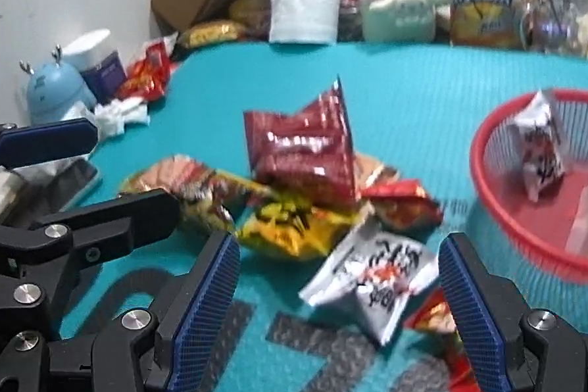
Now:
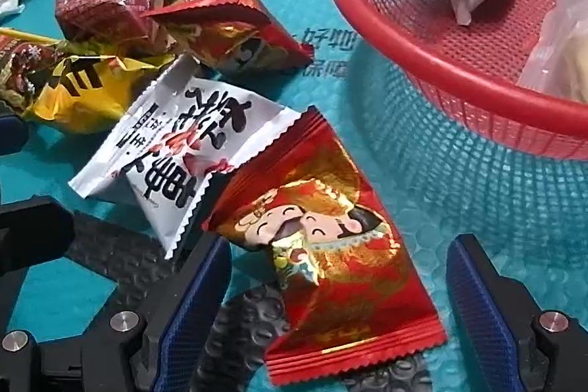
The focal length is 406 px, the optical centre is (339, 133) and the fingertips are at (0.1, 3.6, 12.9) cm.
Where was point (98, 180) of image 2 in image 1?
[326, 294]
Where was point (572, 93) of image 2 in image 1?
out of view
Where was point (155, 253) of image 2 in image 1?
[357, 340]
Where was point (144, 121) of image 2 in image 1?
[347, 257]
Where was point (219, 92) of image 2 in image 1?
[402, 244]
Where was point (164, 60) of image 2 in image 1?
[353, 216]
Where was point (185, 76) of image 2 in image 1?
[371, 229]
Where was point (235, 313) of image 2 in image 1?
[417, 372]
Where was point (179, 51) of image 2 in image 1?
[365, 212]
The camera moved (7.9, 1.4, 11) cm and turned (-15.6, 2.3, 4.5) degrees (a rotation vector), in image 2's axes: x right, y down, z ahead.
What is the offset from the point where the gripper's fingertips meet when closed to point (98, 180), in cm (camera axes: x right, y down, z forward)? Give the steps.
Same point in image 1: (326, 294)
Lens distortion: too large to triangulate
Depth ≈ 13.5 cm
Right of the camera ≈ -9.2 cm
Down from the camera ≈ 1.8 cm
Offset = (right, down, depth) − fingertips = (-9.2, 1.8, 13.5) − (0.1, 3.6, 12.9) = (-9.3, -1.8, 0.6) cm
Would closing now pinch that exact spot? no
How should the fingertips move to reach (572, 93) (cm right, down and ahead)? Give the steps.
Same point in image 1: out of view, so can't triangulate
Depth ≈ 13.0 cm
Right of the camera ≈ 8.5 cm
Down from the camera ≈ -1.4 cm
Offset = (right, down, depth) − fingertips = (8.5, -1.4, 13.0) − (0.1, 3.6, 12.9) = (8.4, -5.0, 0.1) cm
Would closing now pinch that exact spot? no
